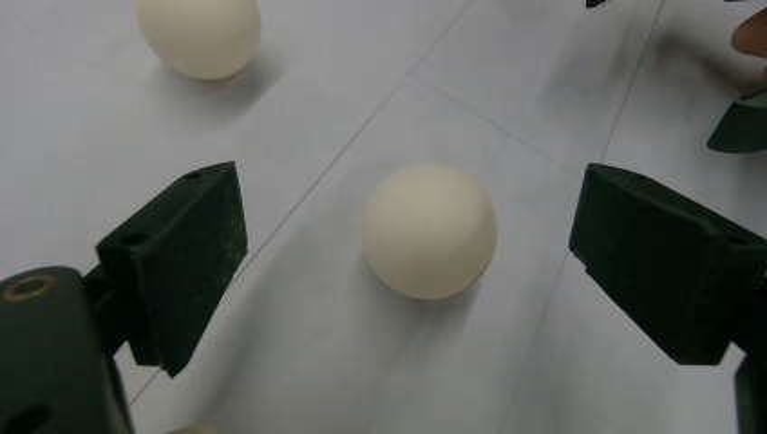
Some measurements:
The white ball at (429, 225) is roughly 0.037 m across.
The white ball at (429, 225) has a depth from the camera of 0.100 m.
